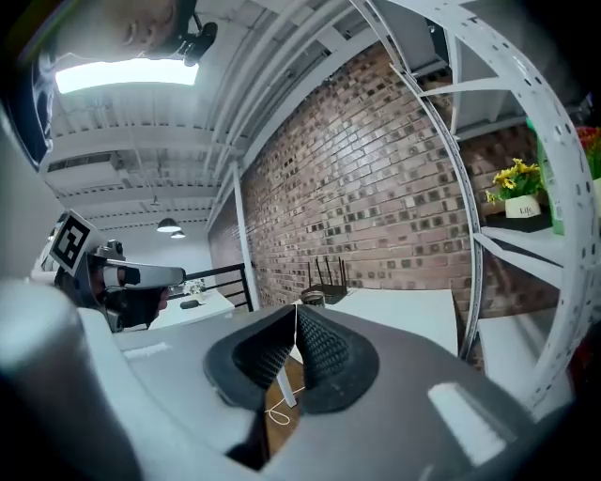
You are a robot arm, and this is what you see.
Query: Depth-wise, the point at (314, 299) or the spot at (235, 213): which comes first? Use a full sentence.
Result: The point at (314, 299) and the spot at (235, 213) differ in depth, and the closer of them is the point at (314, 299).
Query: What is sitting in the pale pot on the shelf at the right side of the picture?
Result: Yellow flowers
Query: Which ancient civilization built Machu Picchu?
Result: The Inca
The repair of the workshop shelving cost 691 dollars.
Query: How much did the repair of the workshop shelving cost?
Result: 691 dollars
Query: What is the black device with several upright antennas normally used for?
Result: Providing Wi-Fi internet
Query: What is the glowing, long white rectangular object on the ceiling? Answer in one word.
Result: Light
